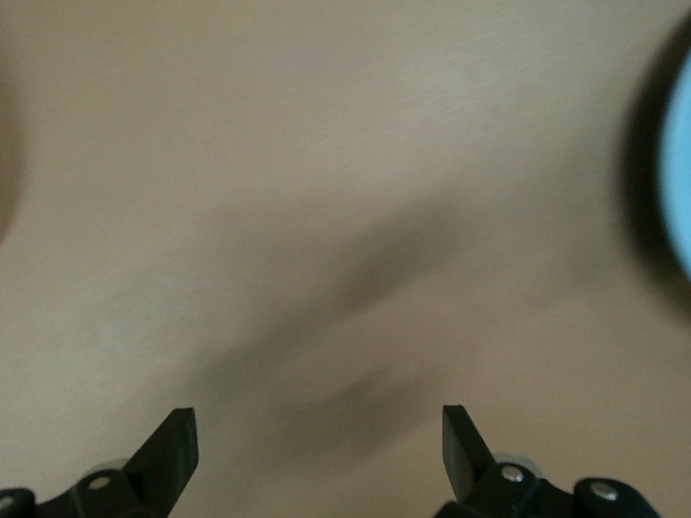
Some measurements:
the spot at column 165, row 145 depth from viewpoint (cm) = 21.4
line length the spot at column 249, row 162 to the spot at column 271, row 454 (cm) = 16.7
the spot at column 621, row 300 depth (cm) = 21.4
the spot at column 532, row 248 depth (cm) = 21.2
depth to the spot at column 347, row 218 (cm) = 21.5
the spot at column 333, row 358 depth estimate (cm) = 23.0
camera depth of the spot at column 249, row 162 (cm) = 21.3
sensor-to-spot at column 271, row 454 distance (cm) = 24.3
